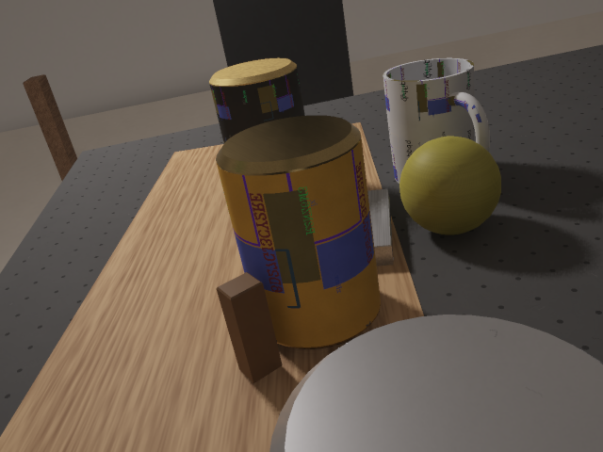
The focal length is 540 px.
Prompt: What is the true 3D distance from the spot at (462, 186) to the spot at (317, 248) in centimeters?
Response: 12 centimeters.

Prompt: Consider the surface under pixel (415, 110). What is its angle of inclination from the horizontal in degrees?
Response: 89 deg.

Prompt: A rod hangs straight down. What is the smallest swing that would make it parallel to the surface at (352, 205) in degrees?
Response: 0 deg.

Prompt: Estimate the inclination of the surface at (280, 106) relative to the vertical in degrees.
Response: 0 deg.

